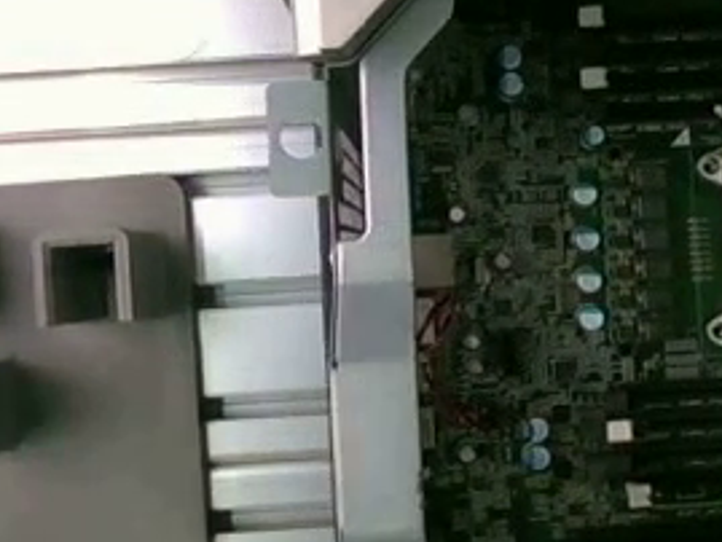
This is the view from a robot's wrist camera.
(1) Between the spot at pixel (358, 240) and the spot at pixel (208, 175), which is nearer the lens?
Solution: The spot at pixel (358, 240).
(2) In three-dimensional space, how far apart are the spot at pixel (248, 323) and the spot at pixel (358, 240)?
Solution: Approximately 16.3 centimeters.
(3) What's the length of the vector from the spot at pixel (208, 175) to the spot at pixel (535, 68)?
Solution: Approximately 12.1 centimeters.
(4) In this picture, how far from the camera is the spot at pixel (562, 323)?
Solution: Approximately 35.6 centimeters.
(5) Could you check if the spot at pixel (535, 68) is closer to the camera than 48 centimeters? Yes or no?
Solution: Yes.
